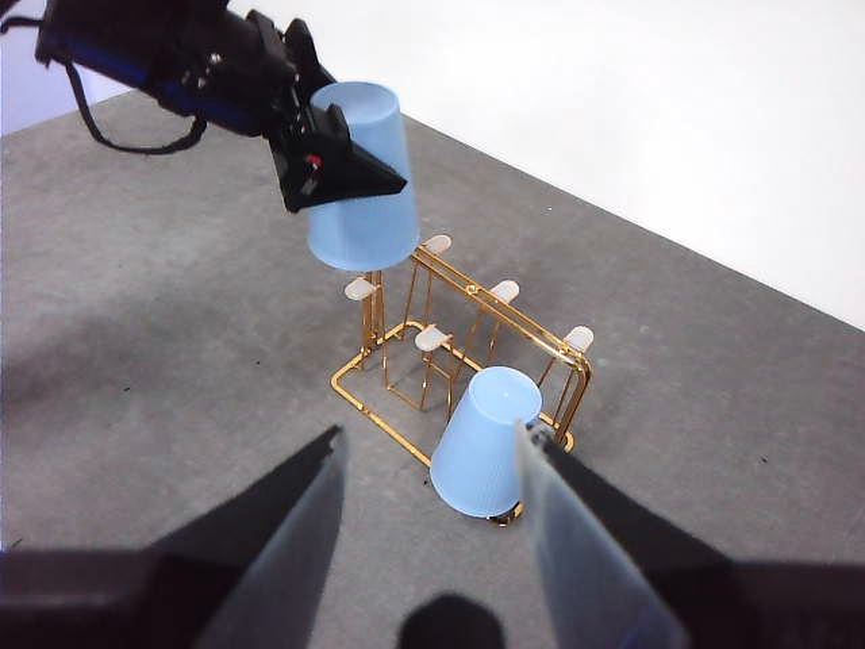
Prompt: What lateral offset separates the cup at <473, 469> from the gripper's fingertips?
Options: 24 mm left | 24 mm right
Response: 24 mm right

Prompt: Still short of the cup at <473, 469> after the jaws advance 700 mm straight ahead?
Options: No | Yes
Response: No

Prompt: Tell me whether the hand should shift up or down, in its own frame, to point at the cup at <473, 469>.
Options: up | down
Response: down

